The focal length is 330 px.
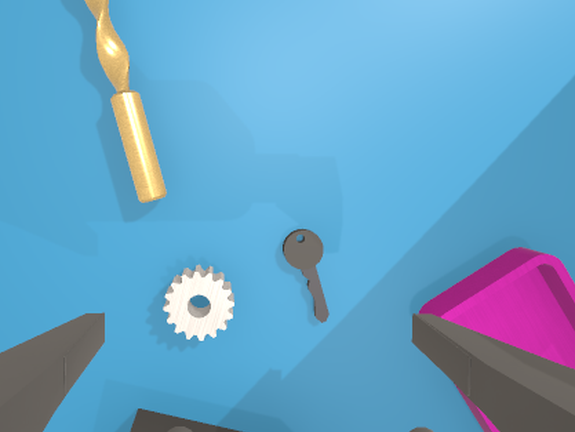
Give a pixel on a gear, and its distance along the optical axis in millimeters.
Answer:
[192, 313], 150 millimeters

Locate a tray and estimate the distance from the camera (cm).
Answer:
[530, 316], 18.9 cm

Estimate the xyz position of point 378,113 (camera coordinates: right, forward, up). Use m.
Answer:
(0.041, 0.162, 0.049)

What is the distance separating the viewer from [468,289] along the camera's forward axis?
0.17m

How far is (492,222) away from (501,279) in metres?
0.03

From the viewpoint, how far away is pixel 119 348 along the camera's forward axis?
0.506ft

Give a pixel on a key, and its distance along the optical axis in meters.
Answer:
[306, 262], 0.162 meters

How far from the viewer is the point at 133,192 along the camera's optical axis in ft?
0.47

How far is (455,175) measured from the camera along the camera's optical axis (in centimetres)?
17.4

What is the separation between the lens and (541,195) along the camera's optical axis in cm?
18.4

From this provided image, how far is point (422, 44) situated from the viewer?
0.16 metres

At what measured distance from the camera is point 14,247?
0.14 metres

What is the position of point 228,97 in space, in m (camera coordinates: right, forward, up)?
(-0.029, 0.146, 0.056)

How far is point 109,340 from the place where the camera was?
6.00 inches
